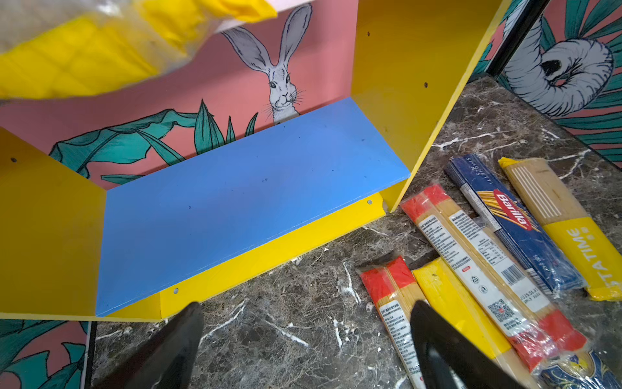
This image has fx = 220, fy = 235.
Could you work out the distance between the spot at column 539, row 101 and the spot at column 131, row 254 (m)?
=> 1.026 meters
Which is closer: the spot at column 258, row 58, the spot at column 216, row 208?
=> the spot at column 216, row 208
Report the depth value at the spot at column 189, row 347. Answer in m.
=> 0.084 meters
